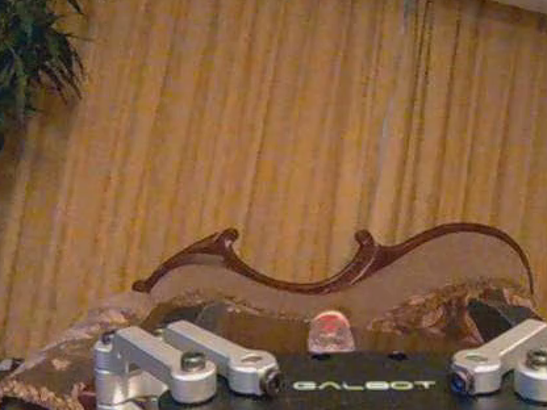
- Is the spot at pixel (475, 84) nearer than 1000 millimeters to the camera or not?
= no
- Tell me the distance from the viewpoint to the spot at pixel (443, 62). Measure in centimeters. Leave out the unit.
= 276.6
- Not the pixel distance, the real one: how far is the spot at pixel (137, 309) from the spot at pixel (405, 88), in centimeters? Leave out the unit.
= 177.9
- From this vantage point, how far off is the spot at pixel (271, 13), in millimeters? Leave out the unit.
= 2677
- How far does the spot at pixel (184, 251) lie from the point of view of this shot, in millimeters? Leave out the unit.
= 2135
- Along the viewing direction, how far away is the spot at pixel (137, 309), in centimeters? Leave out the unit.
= 186.6
